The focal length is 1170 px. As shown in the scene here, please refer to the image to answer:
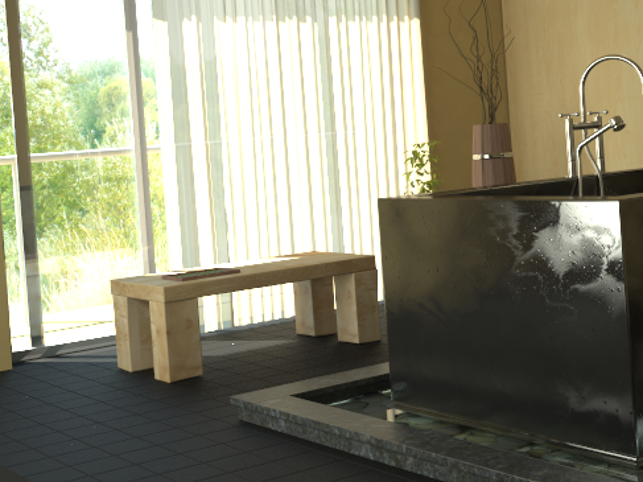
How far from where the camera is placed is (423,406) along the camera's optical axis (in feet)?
13.0

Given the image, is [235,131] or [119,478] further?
[235,131]

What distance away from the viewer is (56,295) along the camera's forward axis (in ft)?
19.0

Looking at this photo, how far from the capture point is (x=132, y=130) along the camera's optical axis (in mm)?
5989

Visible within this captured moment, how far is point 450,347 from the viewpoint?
3.80m

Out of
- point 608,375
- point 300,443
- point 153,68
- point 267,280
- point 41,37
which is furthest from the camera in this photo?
point 153,68

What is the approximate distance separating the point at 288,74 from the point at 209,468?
122 inches

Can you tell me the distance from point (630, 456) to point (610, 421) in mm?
104

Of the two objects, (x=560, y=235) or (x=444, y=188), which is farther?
(x=444, y=188)

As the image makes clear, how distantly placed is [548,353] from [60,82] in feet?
10.6

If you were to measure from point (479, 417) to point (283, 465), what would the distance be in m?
0.64

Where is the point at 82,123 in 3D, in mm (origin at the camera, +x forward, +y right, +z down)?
(5838, -1197, -589)

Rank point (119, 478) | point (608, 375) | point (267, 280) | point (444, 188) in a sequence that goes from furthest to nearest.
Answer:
point (444, 188) > point (267, 280) > point (119, 478) > point (608, 375)

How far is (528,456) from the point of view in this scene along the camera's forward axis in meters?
3.44

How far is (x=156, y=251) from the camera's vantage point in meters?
6.13

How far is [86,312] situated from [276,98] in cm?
149

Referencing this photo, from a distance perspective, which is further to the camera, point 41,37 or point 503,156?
point 503,156

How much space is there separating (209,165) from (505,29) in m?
2.29

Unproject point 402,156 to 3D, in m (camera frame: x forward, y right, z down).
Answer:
(6.76, 0.47, -0.49)

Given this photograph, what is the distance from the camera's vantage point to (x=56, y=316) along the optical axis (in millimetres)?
5801

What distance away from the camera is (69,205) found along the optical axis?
5813 millimetres

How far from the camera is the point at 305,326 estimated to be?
5812 mm

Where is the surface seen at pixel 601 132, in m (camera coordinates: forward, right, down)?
(4.40, 1.06, -0.41)
